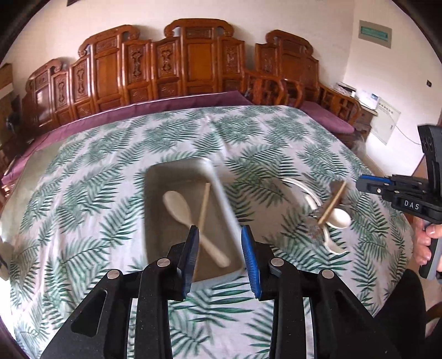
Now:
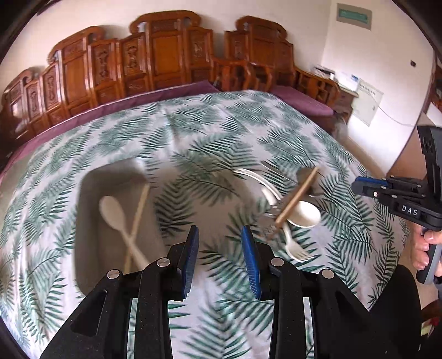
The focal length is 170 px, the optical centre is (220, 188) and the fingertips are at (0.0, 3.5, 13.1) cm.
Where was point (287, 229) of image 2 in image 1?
[326, 229]
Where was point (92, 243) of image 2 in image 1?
[152, 235]
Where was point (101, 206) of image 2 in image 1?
[166, 200]
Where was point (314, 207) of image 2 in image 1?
[346, 213]
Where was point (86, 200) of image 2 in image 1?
[148, 193]
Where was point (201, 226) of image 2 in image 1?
[260, 223]
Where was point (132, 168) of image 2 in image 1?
[197, 167]
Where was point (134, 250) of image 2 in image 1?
[205, 243]
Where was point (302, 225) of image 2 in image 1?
[337, 226]
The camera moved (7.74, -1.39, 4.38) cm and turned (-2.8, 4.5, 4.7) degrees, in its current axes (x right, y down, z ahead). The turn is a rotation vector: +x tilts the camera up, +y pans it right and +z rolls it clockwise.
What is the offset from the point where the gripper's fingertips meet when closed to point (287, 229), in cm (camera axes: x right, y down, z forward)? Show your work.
Same point in image 1: (326, 229)
Lens distortion: too large to triangulate
Estimated depth: about 23.7 cm
Right of the camera: about 10.0 cm
Down from the camera: about 6.2 cm
From the fingertips = (right, down, depth) - fingertips = (10.0, 6.2, 23.7) - (0.0, 3.5, 13.1) = (10.0, 2.7, 10.6) cm
Between the fingers? no
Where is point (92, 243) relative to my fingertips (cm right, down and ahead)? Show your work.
Same point in image 1: (152, 235)
Lens distortion: too large to triangulate
Estimated depth: about 19.1 cm
Right of the camera: about -19.2 cm
Down from the camera: about 8.3 cm
From the fingertips = (right, down, depth) - fingertips = (-19.2, 8.3, 19.1) - (0.0, 3.5, 13.1) = (-19.2, 4.8, 6.0) cm
Between the fingers? no
